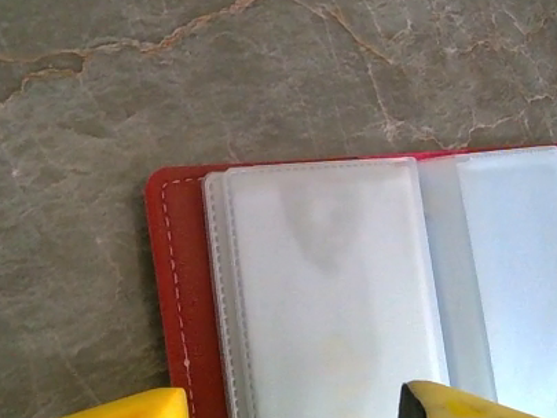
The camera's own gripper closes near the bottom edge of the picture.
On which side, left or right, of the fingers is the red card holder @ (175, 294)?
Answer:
left
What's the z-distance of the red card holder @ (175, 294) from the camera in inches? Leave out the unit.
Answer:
4.3
